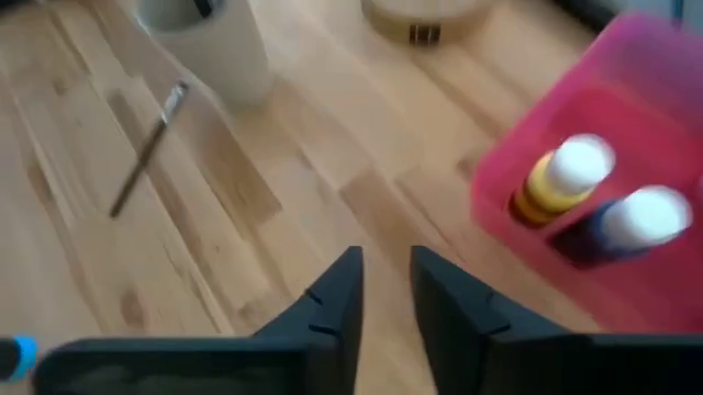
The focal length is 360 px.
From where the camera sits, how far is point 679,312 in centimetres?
24.3

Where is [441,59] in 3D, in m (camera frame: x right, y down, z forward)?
(0.079, -0.131, 0.337)

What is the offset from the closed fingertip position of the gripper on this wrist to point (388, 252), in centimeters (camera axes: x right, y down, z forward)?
(1.4, 2.6, 17.5)

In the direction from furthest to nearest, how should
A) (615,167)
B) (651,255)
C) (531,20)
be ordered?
(531,20), (615,167), (651,255)

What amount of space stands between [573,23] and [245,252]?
0.368m

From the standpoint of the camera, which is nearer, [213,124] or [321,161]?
[321,161]

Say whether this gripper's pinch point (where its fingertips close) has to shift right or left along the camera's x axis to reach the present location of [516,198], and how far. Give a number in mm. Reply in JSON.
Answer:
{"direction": "right", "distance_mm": 98}

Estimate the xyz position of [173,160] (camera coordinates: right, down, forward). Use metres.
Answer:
(-0.178, -0.035, 0.339)

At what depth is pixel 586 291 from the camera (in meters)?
0.247

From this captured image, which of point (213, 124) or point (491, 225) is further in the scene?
point (213, 124)

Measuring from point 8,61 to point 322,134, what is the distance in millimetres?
399

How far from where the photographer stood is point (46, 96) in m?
0.387

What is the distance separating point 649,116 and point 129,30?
1.750 ft

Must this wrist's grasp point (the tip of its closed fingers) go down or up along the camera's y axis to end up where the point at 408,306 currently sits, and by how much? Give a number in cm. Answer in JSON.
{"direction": "down", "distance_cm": 6.5}

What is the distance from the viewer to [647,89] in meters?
0.294

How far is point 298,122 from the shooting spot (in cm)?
33.5

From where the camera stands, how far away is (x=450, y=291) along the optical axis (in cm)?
7.4

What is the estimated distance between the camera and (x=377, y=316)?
27.0 cm

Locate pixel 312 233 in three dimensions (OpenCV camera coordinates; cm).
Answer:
(-3.8, 3.0, 29.8)

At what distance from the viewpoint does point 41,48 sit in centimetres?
41.2

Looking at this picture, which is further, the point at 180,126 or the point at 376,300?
the point at 180,126

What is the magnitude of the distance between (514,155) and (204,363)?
304 millimetres

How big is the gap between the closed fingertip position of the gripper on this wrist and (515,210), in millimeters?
172

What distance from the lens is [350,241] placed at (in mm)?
291

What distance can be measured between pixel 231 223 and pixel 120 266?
0.106 meters

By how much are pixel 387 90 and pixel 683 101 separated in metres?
0.240

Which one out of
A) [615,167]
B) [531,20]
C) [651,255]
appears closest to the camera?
[651,255]
